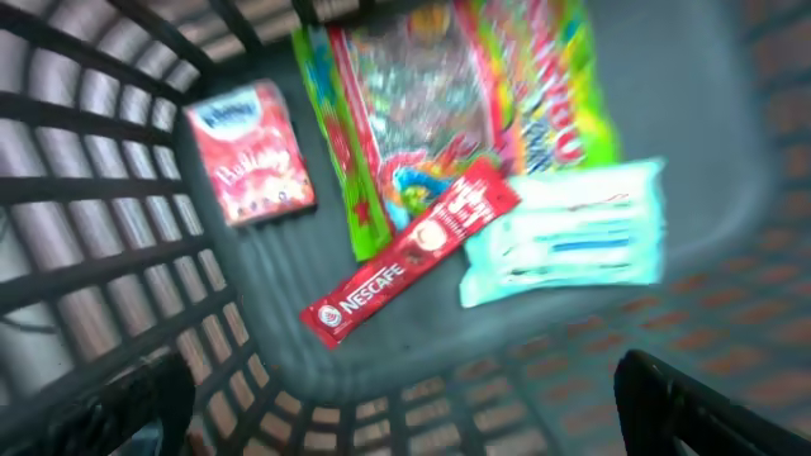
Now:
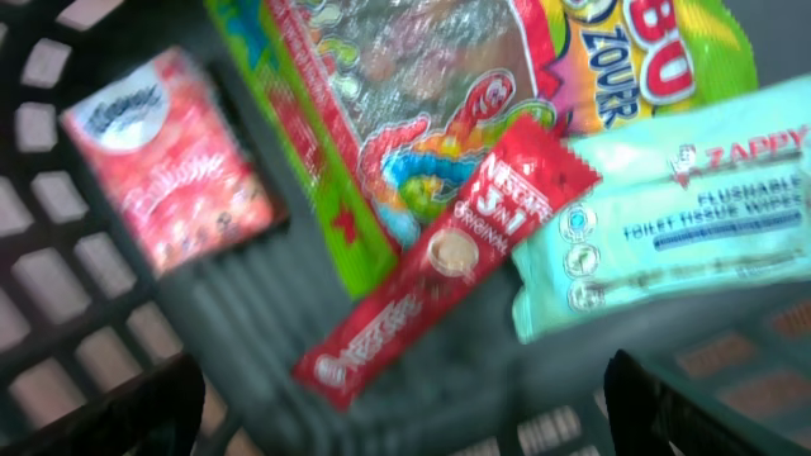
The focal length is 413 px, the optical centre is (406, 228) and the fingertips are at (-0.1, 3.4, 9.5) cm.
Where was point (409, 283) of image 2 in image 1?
[398, 253]
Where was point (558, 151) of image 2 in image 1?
[500, 182]
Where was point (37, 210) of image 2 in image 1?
[158, 170]
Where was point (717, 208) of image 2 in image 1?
[588, 231]
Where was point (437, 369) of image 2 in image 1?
[403, 325]
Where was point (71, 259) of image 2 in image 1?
[172, 206]
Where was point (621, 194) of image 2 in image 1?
[535, 214]
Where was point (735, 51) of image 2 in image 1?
[608, 141]
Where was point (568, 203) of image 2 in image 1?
[503, 213]
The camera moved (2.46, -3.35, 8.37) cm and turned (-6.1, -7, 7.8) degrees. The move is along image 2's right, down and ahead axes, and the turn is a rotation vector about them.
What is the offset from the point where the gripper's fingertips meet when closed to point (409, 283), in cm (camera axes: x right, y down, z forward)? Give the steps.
Match in image 1: (398, 253)
Lens distortion: small
Without the rotation = (398, 253) rotated by (6.1, 7, -7.8) degrees = (449, 206)
Shift in y = 206 - 283 = -77 px
Pixels from centre = 206 - 228 = -22 px
Depth = (focal length * move down - pixels from centre * move ahead) / shift = (413 * (-3.35) - (-22) * 8.37) / (-77) = (-1383.55 - (-184.14)) / (-77) = -1199.41 / (-77) = 15.6 cm
Right of the camera = (x - centre x) * depth / focal length = (409 - 406) * 15.6 / 413 = 0.1 cm
Down from the camera = (y - centre y) * depth / focal length = (283 - 228) * 15.6 / 413 = 2.1 cm
Offset = (right, down, depth) - fingertips = (0.1, 2.1, 15.6) - (-0.1, 3.4, 9.5) = (0.2, -1.3, 6.1) cm
Is that point where the fingertips would close? no
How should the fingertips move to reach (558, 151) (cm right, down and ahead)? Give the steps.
Match in image 1: (500, 182)
Lens distortion: small
Without the rotation = (500, 182) rotated by (6.1, 7, -7.8) degrees = (546, 118)
Shift in y = 118 - 151 = -33 px
Pixels from centre = 118 - 228 = -110 px
Depth = (focal length * move down - pixels from centre * move ahead) / shift = (413 * (-3.35) - (-110) * 8.37) / (-33) = (-1383.55 - (-920.7)) / (-33) = -462.85 / (-33) = 14.0 cm
Right of the camera = (x - centre x) * depth / focal length = (558 - 406) * 14.0 / 413 = 5.2 cm
Down from the camera = (y - centre y) * depth / focal length = (151 - 228) * 14.0 / 413 = -2.6 cm
Offset = (right, down, depth) - fingertips = (5.2, -2.6, 14.0) - (-0.1, 3.4, 9.5) = (5.3, -6.0, 4.5) cm
Is that point where the fingertips would close? no
